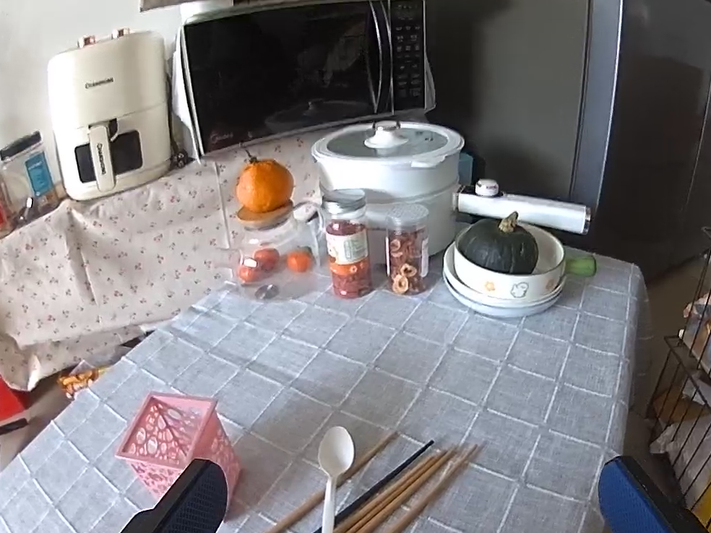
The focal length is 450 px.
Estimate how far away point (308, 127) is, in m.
0.73
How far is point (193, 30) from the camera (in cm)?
51.0
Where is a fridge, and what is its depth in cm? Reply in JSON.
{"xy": [595, 58], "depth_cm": 61.4}
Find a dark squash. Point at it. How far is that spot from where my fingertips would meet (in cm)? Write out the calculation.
Where the fingertips would meet: pixel (418, 456), depth: about 12.9 cm
Dark squash: pixel (490, 245), depth: about 54.1 cm
Forward = object depth - fingertip depth = 54.1 - 12.9 = 41.2 cm
Right of the fingertips: about 9.3 cm
Down from the fingertips: about -14.7 cm
Distance = sqrt(forward^2 + right^2 + down^2) = sqrt(41.2^2 + 9.3^2 + (-14.7)^2) = 44.7 cm
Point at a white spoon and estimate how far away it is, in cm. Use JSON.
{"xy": [334, 456], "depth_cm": 41.1}
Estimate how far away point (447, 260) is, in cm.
61.3
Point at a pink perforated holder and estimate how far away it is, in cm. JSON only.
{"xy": [173, 430], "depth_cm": 38.1}
